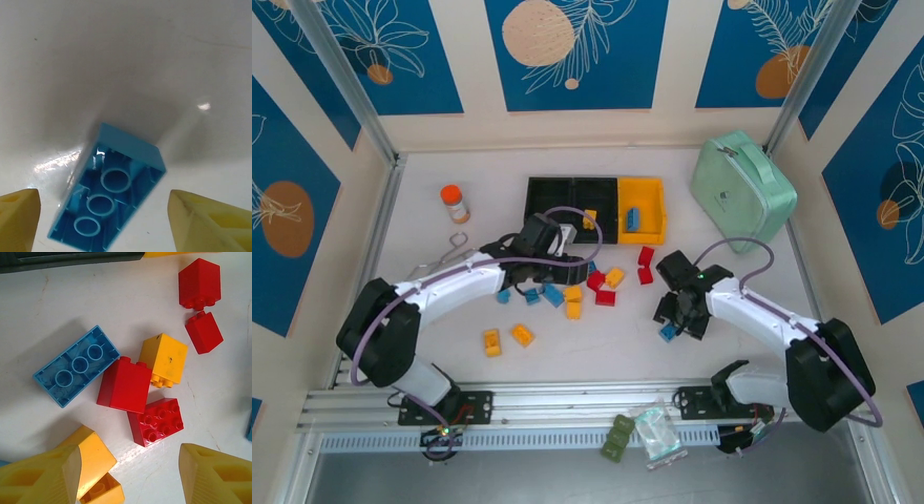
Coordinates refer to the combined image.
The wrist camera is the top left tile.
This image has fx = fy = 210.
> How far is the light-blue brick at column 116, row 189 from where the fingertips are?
1 cm
